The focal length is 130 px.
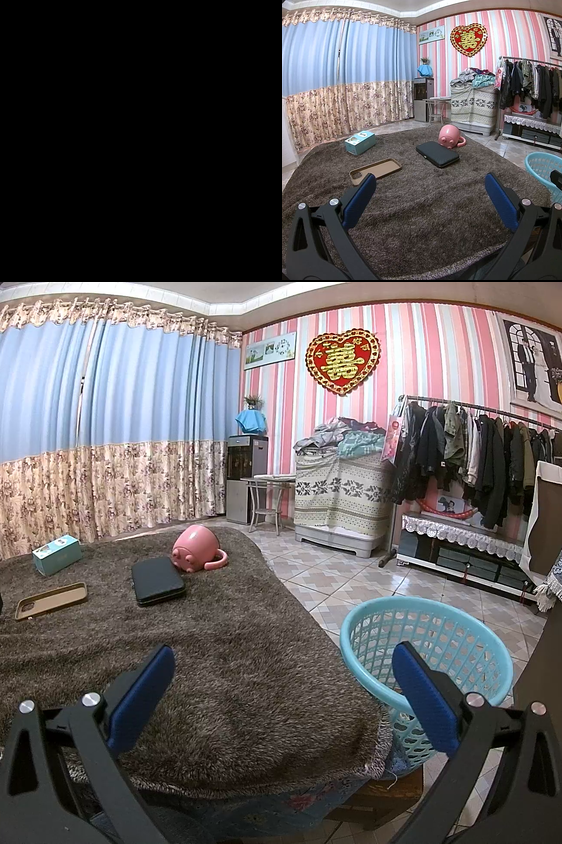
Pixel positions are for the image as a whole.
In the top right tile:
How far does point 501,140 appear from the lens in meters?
1.82

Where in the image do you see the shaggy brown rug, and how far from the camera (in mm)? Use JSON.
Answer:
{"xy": [419, 205], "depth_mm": 236}

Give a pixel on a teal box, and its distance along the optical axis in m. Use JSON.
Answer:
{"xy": [360, 142], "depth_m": 0.446}

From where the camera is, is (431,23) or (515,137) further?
(431,23)

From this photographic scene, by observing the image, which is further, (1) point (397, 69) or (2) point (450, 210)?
(1) point (397, 69)

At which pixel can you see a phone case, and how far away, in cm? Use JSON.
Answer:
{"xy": [376, 170], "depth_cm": 36.1}

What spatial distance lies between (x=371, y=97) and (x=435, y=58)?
1710mm

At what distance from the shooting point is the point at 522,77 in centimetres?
134.4

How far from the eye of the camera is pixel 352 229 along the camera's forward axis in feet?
0.57

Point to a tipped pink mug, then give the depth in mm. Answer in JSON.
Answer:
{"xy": [449, 137], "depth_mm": 460}

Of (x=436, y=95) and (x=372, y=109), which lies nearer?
(x=372, y=109)

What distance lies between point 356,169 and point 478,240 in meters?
0.35

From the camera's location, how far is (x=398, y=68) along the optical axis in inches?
105.28

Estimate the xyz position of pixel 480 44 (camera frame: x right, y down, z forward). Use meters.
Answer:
(1.118, -1.884, 1.913)

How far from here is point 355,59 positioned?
1934 millimetres

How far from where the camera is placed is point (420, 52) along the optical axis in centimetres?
286.7

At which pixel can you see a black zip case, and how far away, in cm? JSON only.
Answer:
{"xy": [437, 154], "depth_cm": 41.5}

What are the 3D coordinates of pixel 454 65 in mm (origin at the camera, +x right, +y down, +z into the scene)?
(673, -1590, 2454)

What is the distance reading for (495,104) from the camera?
1866mm

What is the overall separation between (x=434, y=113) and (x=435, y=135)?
247.3cm

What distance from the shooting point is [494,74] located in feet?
6.08

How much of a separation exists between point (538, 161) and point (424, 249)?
1.775 feet
